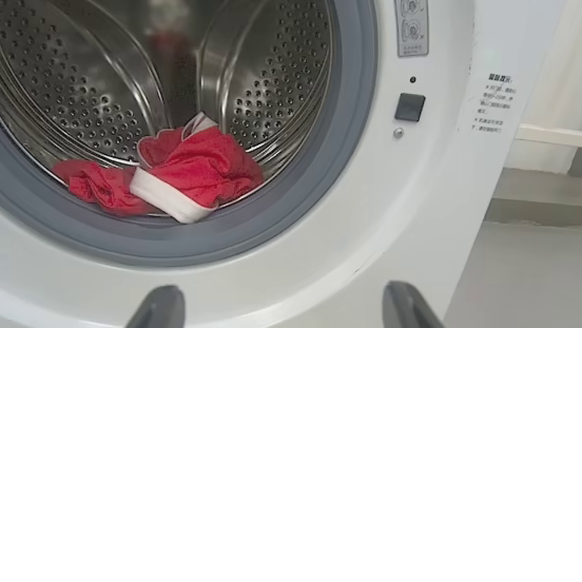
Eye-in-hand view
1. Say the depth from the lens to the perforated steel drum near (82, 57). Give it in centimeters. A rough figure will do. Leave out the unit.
73
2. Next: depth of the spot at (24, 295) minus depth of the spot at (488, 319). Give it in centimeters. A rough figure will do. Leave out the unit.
-57
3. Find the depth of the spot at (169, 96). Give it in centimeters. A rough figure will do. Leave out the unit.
76
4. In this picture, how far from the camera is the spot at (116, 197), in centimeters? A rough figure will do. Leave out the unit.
49
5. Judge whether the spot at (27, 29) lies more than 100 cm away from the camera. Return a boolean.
false
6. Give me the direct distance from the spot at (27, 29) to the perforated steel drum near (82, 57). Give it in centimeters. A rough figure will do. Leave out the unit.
8
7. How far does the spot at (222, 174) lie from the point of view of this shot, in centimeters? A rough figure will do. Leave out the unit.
53
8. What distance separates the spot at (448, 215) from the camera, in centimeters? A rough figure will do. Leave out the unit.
47
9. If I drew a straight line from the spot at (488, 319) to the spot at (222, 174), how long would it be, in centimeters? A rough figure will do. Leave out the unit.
74
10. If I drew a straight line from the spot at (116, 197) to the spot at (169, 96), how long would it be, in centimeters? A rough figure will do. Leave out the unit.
30
